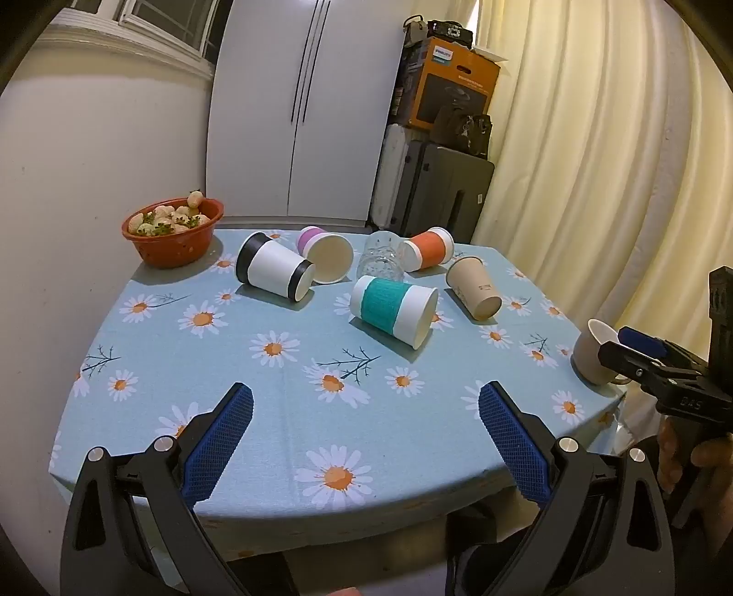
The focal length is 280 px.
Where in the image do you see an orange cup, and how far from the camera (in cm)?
(428, 249), 47.6 cm

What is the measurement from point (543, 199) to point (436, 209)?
1.685ft

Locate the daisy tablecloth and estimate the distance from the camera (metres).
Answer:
(283,413), 0.237 metres

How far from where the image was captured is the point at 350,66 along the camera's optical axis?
1135 mm

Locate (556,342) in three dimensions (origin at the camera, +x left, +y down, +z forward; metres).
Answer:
(-0.326, 0.062, 0.409)

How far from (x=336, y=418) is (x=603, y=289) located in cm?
101.8

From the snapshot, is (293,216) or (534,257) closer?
(534,257)

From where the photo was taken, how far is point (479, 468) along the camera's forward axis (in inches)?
8.63

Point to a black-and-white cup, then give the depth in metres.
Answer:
(274, 272), 0.340 metres

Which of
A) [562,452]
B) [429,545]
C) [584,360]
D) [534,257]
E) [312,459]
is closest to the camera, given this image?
[562,452]

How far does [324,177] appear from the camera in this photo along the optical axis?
5.020 ft

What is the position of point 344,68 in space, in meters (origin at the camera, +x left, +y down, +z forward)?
(0.128, -1.299, 1.139)

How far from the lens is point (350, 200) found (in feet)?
5.463

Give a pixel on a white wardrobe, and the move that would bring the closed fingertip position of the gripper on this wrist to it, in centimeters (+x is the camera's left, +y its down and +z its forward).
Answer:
[302,105], offset (35.9, -113.0, 109.6)

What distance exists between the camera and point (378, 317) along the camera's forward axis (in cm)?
32.7

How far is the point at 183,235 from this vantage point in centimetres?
33.0

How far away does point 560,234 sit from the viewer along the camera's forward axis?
94.0 cm

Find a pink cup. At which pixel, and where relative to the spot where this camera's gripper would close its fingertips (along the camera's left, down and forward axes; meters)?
(325,256), offset (0.060, -0.106, 0.265)

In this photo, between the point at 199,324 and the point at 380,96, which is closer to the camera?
the point at 199,324

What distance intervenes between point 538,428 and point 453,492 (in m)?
0.206

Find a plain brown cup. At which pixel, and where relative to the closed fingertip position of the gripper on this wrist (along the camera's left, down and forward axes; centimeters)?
(474, 287), offset (-16.0, -6.4, 27.4)

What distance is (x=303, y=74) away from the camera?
111.1 cm

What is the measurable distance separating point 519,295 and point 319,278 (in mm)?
398
